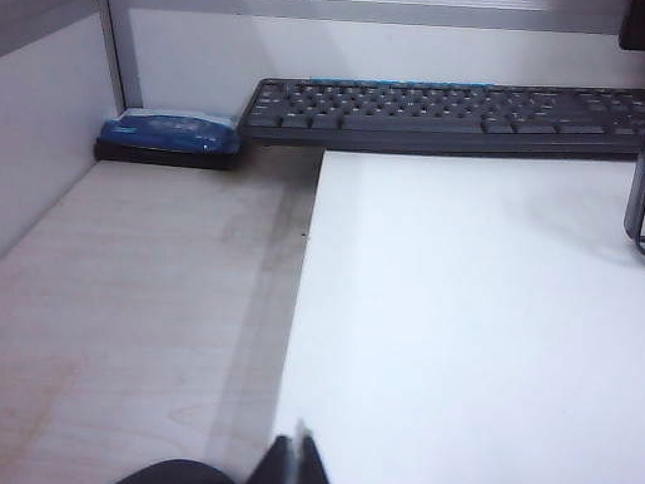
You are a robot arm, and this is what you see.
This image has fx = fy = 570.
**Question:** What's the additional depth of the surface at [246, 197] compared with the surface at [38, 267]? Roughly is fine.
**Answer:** The surface at [246, 197] is 84 millimetres farther back.

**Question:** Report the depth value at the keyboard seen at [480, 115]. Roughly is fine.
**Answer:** I'd say 458 millimetres.

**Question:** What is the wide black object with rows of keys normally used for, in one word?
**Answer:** Typing

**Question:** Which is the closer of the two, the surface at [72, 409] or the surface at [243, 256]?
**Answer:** I'd say the surface at [72, 409].

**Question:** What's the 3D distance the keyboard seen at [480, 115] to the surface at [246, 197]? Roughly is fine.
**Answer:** About 205 millimetres.

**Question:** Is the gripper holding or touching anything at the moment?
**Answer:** No, the gripper doesn't appear to be holding anything.

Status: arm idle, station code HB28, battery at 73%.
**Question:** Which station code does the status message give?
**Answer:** The station code is HB28.

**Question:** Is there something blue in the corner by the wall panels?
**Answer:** Yes, there is.

